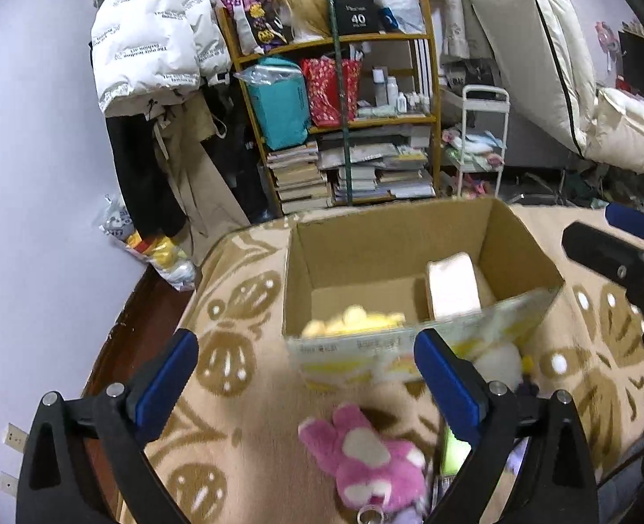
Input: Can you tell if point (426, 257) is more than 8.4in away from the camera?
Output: yes
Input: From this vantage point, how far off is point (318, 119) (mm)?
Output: It's roughly 860mm from the lens.
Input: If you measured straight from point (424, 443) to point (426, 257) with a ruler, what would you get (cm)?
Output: It comes to 21.5cm.
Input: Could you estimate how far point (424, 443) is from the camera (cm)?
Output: Approximately 19.8cm.
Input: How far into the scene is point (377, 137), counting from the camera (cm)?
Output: Roughly 97.1cm from the viewpoint.
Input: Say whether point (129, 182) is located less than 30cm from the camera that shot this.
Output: no
